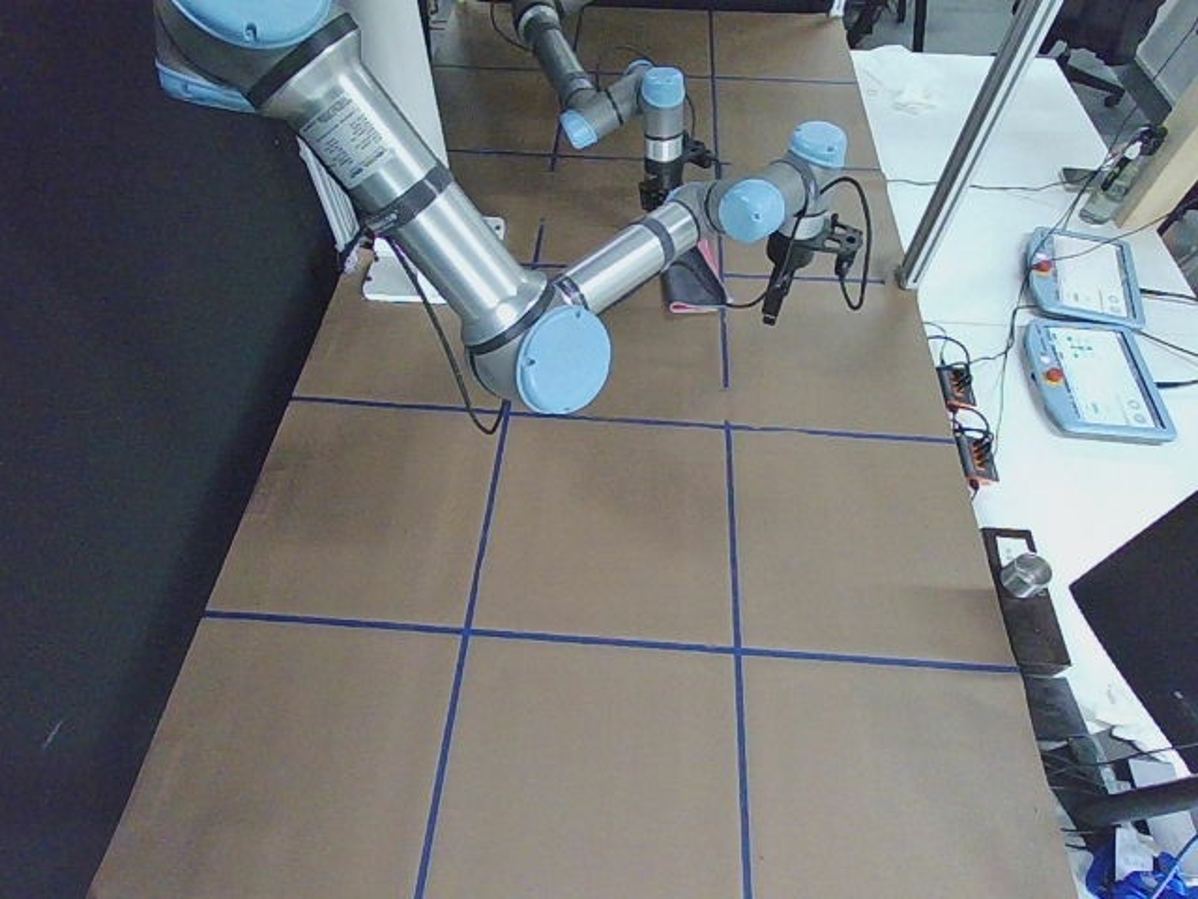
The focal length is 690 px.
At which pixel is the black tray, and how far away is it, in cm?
(1032, 622), 106.9 cm
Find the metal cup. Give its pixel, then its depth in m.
(1021, 577), 1.079 m
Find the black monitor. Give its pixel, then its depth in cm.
(1140, 602), 88.2 cm
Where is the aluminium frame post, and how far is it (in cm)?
(1028, 36), 101.8 cm
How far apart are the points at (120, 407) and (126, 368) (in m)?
0.054
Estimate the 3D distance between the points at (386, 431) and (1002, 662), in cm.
104.4
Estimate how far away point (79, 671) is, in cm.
92.2
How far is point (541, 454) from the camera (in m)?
1.203
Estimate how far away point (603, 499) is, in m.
1.153
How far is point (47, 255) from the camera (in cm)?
78.3
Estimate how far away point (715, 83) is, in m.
1.918
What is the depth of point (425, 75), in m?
1.130
